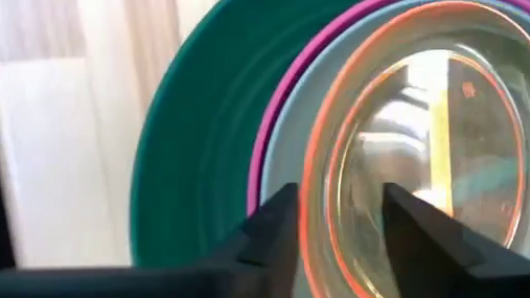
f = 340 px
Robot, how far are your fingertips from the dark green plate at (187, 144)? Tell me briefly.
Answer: Measured from the fingertips, the dark green plate at (187, 144) is 6.6 cm away.
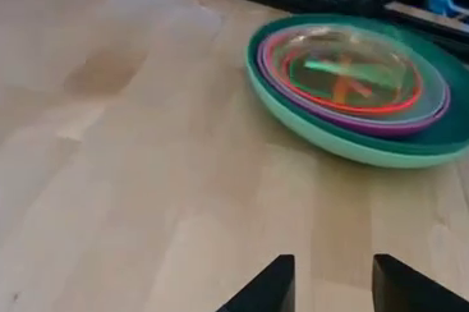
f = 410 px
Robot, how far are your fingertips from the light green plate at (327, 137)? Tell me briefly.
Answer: Measured from the fingertips, the light green plate at (327, 137) is 24.2 cm away.
